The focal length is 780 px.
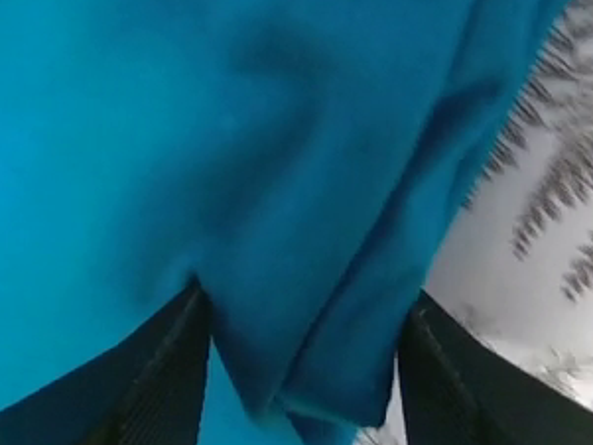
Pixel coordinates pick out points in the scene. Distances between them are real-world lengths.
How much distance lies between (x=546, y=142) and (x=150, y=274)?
2.85 inches

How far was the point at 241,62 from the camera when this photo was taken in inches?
4.55

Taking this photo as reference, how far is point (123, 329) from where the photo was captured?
0.493 feet

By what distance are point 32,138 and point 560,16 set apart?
0.09 m

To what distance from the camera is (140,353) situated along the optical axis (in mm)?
107

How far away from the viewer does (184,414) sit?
113 millimetres

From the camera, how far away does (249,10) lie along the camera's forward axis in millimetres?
111

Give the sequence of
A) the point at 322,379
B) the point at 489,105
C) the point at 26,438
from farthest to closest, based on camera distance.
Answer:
the point at 322,379 → the point at 489,105 → the point at 26,438

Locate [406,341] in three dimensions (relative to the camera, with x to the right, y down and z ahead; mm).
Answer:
(18, 19, 125)

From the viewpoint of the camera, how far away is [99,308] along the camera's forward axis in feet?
0.49

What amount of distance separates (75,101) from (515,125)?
0.07m

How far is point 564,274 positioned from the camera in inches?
5.37

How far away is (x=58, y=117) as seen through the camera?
0.13m

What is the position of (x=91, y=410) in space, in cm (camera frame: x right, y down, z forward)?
(-2.3, 2.1, 8.7)

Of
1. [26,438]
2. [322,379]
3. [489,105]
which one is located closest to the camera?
[26,438]

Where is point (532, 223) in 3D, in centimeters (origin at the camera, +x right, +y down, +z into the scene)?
(4.1, 0.0, 13.3)

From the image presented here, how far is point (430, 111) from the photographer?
0.12 metres

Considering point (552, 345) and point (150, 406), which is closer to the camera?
point (150, 406)

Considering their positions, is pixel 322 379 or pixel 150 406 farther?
pixel 322 379

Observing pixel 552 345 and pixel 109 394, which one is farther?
pixel 552 345

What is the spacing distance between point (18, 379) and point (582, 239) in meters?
0.12

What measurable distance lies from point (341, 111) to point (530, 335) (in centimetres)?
6.2

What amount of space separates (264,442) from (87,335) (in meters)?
0.04
